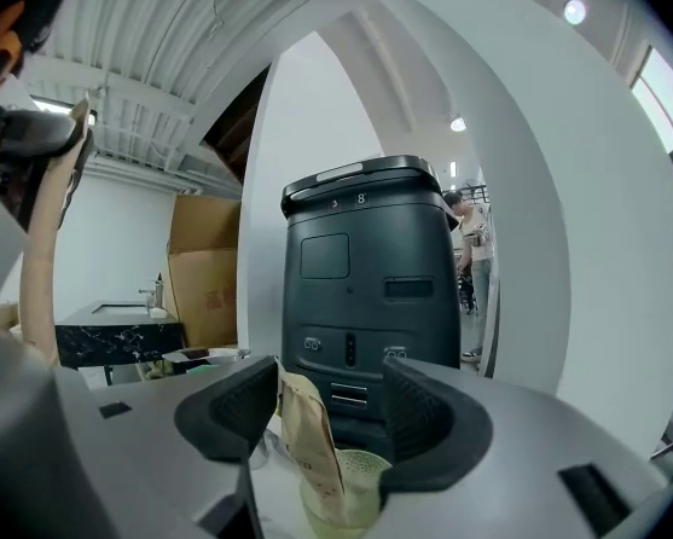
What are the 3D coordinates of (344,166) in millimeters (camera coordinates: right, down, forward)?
(23, -270, 439)

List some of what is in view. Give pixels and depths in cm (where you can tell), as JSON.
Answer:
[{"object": "pale cup", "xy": [354, 498]}, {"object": "paper-wrapped toothbrush", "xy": [307, 445]}, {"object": "dark grey machine", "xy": [369, 277], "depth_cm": 46.2}]

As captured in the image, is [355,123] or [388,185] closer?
[388,185]

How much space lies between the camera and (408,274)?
0.430 m

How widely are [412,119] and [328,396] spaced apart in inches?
183.90

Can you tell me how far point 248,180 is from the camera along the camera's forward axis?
2.428 feet

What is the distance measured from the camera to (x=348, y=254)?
488mm

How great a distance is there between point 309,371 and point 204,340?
0.540m

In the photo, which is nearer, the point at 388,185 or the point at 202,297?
the point at 388,185

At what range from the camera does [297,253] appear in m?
0.564

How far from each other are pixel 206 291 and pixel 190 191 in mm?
2948

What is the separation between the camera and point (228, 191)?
2821 millimetres

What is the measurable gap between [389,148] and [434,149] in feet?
3.575

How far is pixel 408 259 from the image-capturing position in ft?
1.418

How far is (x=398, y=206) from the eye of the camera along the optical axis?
44.7 cm

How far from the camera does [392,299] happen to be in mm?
438

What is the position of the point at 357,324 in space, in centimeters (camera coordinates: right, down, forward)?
(5.4, 14.4, 46.3)

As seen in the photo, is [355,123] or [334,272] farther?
[355,123]
